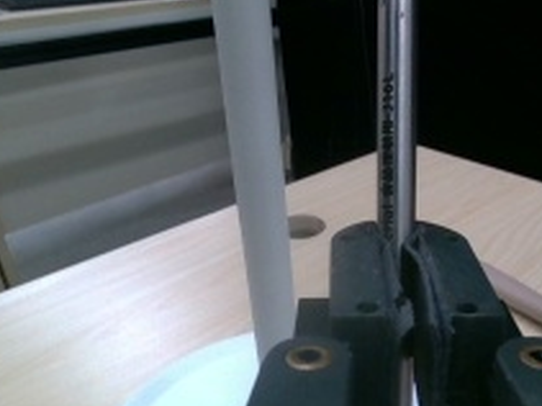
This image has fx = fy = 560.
Distance of the surface at x=60, y=93 from camera < 400 cm?
yes

Distance of the surface at x=430, y=196 from camera < 37 cm?
no

Distance of the surface at x=32, y=88 from camera < 300 cm?
yes

Distance of the surface at x=227, y=227 from camera < 100 cm?
yes

Distance of the surface at x=471, y=379 from camera < 4 cm?
no

